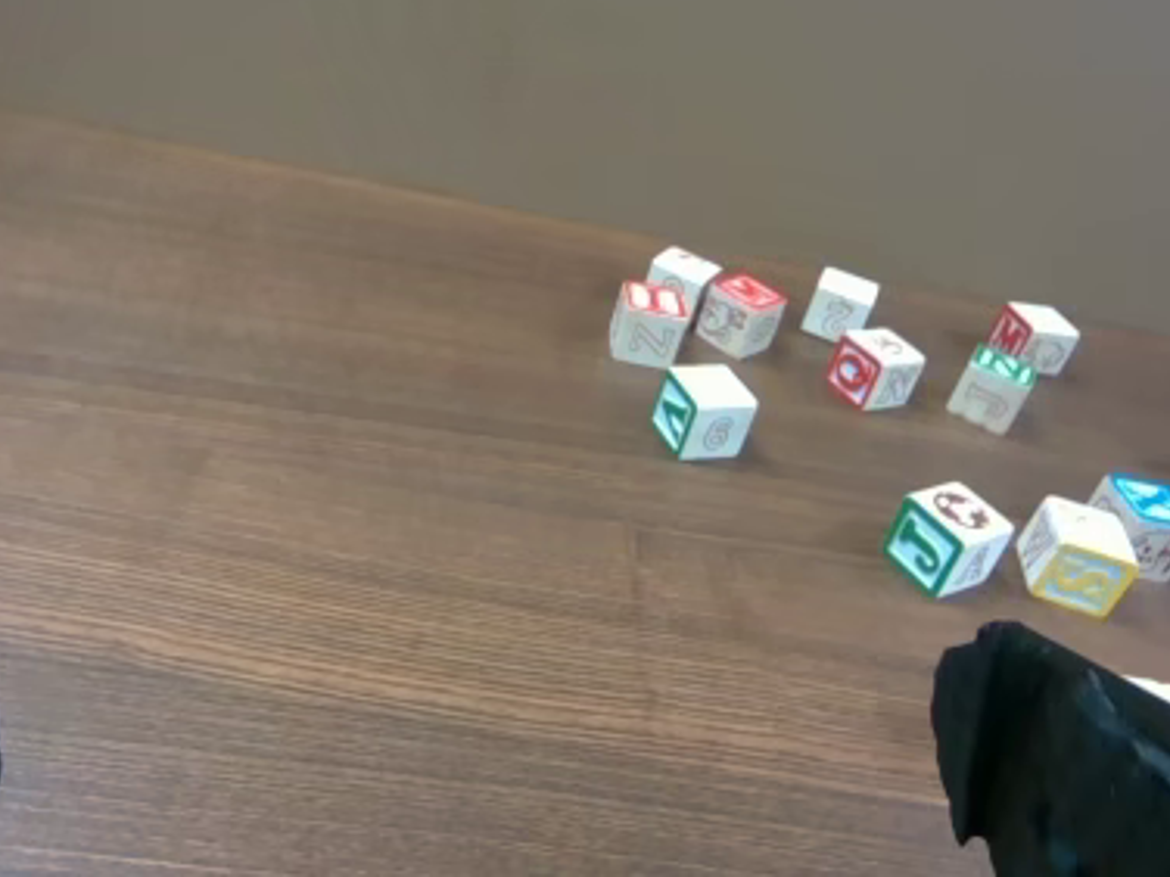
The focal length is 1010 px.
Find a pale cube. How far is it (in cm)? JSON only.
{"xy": [1078, 561], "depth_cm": 38.5}
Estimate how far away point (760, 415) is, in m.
0.465
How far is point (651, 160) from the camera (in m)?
0.615
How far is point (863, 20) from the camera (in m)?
0.569
